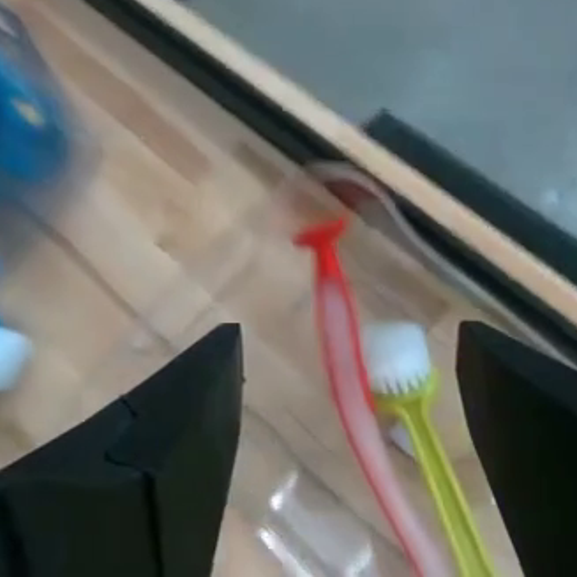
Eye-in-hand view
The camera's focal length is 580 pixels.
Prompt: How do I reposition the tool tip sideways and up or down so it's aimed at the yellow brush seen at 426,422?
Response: right: 0.047 m, down: 0.119 m

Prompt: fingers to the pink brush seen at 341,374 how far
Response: 0.164 m

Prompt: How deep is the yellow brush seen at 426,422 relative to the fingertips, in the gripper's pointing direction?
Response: 0.137 m

